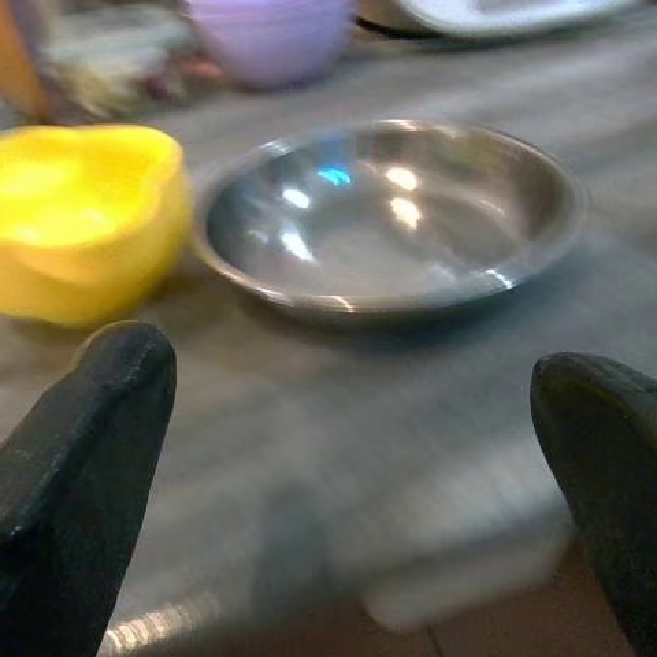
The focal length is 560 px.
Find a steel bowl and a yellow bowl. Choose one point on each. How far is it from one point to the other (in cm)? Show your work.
Steel bowl: at (386, 212), depth ~ 26.3 cm
Yellow bowl: at (52, 205), depth ~ 25.9 cm
Offset in the image plane ~ 15.7 cm
Depth offset = 26.3 - 25.9 = 0.4 cm
Total distance = sqrt(offset in the image plane**2 + depth offset**2) = sqrt(15.7**2 + 0.4**2) = 15.7 cm
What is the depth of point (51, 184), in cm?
26.0
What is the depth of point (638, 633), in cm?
7.3
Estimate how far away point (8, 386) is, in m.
0.211
